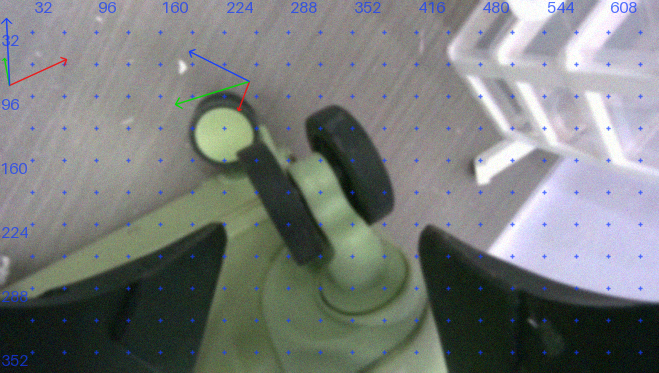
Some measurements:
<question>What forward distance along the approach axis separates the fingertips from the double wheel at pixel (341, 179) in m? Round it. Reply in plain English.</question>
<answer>Projected onto the approach axis, the distance from the fingertips to the double wheel at pixel (341, 179) comes to 0.01 meters.</answer>
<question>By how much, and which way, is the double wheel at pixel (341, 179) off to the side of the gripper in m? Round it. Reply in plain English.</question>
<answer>To be in line with the double wheel at pixel (341, 179), the fingertips should slide 0.01 meters to the right.</answer>
